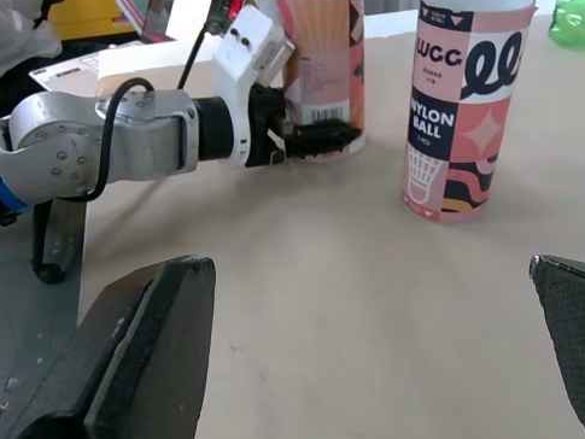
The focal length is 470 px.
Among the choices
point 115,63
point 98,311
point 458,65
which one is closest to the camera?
point 98,311

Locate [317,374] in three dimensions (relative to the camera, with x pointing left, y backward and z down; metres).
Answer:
(-0.013, -0.245, 0.081)

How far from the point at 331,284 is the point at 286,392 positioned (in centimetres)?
8.0

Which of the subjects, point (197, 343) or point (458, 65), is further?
point (458, 65)

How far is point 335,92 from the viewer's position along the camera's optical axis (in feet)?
1.222

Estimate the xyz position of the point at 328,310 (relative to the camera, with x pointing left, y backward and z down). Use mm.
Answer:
(-22, -279, 54)

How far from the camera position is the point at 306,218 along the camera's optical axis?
13.69 inches

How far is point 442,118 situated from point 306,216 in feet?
0.391

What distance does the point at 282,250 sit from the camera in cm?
32.3

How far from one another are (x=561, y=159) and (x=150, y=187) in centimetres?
34.8

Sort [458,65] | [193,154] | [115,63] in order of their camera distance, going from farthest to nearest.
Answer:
[115,63] → [193,154] → [458,65]

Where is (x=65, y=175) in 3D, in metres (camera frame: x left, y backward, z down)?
(0.145, -0.314, -0.028)

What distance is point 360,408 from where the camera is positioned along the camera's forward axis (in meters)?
0.228

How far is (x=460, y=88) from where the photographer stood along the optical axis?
0.906 feet

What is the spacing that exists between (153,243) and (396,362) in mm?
185

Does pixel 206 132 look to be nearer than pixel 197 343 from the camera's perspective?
No

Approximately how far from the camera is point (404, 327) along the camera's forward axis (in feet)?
0.869

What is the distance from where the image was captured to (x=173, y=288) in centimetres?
7.6

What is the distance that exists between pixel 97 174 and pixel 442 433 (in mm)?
263

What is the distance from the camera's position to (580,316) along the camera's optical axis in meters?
0.081

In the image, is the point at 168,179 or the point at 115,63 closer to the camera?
the point at 168,179

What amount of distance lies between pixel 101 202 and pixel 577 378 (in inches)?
14.12

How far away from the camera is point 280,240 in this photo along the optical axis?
1.083ft
